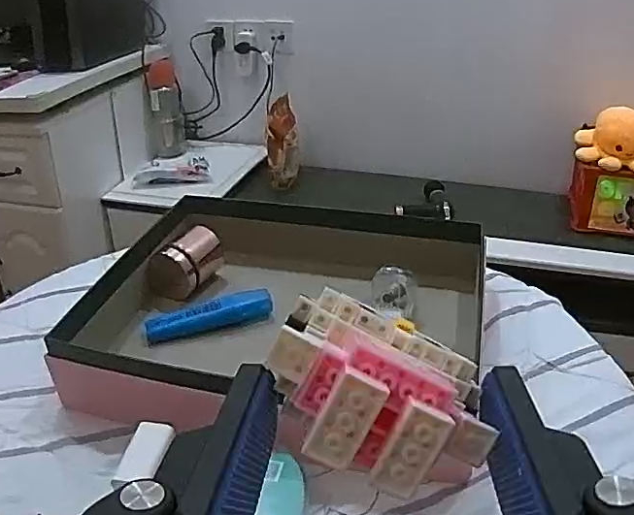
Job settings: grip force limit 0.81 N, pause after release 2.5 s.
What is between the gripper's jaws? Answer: A pink and cream toy-brick model
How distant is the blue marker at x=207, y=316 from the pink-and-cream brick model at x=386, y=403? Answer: ~37.0 cm
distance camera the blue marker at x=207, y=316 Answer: ~46.3 cm
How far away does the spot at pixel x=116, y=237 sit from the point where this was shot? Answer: ~144.5 cm
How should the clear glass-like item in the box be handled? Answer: Gently, with a light grip
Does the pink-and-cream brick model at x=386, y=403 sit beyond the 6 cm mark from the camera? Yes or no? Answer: Yes
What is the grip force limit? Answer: The grip force limit is 0.81 N.
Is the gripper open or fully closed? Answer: Partly open, around an object
